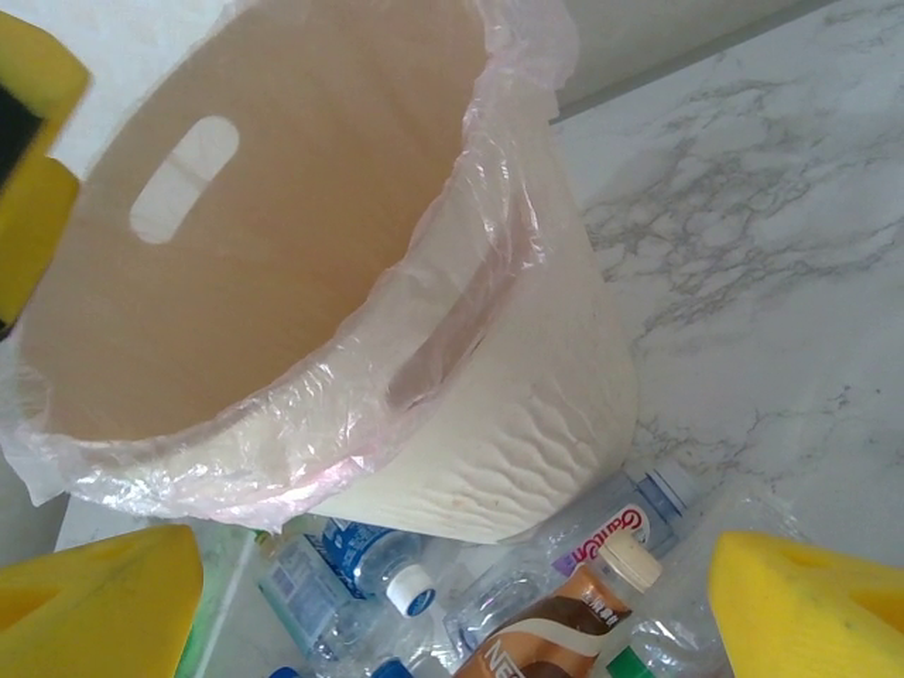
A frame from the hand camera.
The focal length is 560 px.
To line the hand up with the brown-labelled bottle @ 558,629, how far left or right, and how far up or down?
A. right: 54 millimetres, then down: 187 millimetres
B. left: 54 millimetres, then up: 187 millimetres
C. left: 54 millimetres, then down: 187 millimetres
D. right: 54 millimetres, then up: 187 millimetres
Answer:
A
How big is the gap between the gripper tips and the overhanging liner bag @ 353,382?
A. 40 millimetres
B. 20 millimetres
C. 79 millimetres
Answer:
C
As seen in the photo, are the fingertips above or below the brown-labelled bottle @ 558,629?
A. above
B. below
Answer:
A
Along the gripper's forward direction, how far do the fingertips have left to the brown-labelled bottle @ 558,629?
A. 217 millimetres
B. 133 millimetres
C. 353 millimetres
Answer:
B
